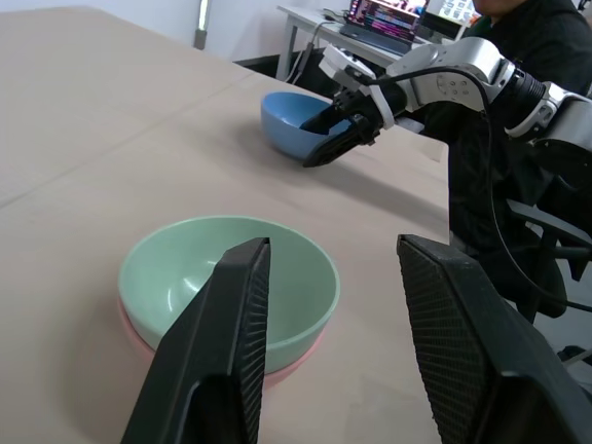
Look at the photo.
Operator: the surface at <232, 317> further from lens than the dark jacket at pixel <525, 38>
Robot: No.
Operator: Distance of the surface at <287, 140> from the lens? No need to be exact.
Robot: 50 cm.
Operator: How far is the surface at <250, 231> away from the dark jacket at pixel <525, 38>? No need to be exact.
Robot: 92 cm.
Operator: The surface at <250, 231> vs the surface at <33, 379>: how much deeper into the scene is the first? No need to be exact.
Robot: 7 cm.
